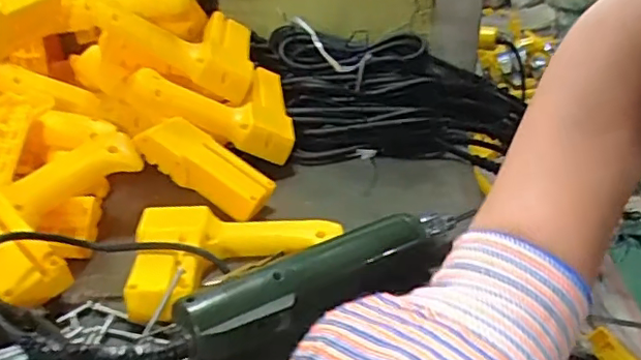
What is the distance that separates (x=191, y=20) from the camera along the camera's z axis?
2.181 feet

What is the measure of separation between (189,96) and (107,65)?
0.334 feet

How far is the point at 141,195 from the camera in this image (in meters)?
0.52

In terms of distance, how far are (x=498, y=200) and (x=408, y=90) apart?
0.39 meters

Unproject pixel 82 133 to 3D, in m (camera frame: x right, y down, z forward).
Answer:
(-0.211, -0.041, 0.535)

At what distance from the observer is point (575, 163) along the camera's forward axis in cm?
25.3

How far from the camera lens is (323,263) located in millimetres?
384

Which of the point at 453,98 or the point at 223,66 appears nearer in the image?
the point at 223,66

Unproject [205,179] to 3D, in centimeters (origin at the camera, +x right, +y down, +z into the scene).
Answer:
(-9.4, 0.0, 49.4)

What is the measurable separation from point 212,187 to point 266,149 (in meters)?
0.09

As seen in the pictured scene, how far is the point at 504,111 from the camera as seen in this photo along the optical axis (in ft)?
2.19

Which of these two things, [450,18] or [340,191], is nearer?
[340,191]

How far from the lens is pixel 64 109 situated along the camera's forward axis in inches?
21.79

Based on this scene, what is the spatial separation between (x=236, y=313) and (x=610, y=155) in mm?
211

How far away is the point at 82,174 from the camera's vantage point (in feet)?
1.59

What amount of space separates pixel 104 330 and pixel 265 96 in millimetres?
289

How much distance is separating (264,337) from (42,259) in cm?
16.4

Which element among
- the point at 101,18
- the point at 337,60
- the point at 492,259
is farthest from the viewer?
the point at 337,60

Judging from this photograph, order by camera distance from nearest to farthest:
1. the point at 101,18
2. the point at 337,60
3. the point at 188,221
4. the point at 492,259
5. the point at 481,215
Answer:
the point at 492,259, the point at 481,215, the point at 188,221, the point at 101,18, the point at 337,60

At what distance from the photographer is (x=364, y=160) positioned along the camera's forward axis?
60.2 cm

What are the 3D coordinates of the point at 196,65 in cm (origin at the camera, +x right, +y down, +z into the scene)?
(-11.5, -10.6, 56.2)

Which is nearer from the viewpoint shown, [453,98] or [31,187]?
[31,187]

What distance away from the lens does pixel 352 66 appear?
2.155ft
